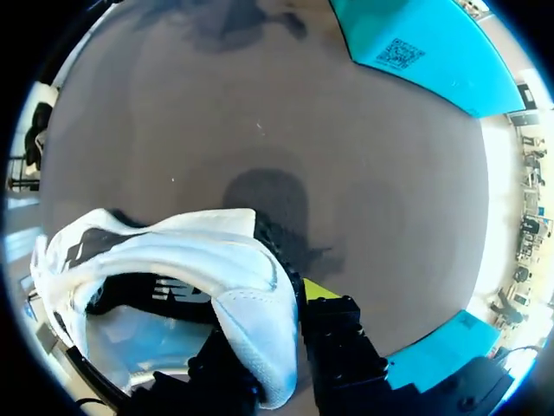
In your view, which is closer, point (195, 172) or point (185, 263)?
point (185, 263)

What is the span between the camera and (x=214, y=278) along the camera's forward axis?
0.06 metres

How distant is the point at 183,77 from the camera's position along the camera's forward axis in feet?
0.40

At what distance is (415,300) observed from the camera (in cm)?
18.5

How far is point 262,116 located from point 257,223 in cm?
8.9

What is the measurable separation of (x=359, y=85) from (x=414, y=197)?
133mm

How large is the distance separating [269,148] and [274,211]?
0.05m

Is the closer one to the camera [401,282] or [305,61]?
[305,61]

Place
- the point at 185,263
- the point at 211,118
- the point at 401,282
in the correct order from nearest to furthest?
the point at 185,263 < the point at 211,118 < the point at 401,282

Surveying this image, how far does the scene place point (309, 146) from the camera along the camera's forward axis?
146mm

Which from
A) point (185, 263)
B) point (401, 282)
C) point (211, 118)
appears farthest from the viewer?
point (401, 282)

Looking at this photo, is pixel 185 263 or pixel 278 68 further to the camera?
pixel 278 68

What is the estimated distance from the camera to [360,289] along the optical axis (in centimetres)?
16.8

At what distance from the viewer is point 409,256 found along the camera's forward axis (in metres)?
0.17

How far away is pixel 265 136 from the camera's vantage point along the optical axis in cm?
14.1

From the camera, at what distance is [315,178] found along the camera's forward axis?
15.0cm

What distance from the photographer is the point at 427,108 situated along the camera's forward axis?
15.7 cm

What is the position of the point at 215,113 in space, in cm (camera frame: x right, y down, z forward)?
(-6.4, -8.7, 13.2)

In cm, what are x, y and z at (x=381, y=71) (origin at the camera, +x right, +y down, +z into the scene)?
(10.8, -16.6, 14.4)

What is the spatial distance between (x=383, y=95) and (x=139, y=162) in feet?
0.85

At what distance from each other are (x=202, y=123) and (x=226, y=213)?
0.08 meters

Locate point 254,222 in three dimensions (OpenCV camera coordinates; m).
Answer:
(-0.025, 0.006, 0.129)

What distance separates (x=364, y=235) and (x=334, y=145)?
8.7 centimetres
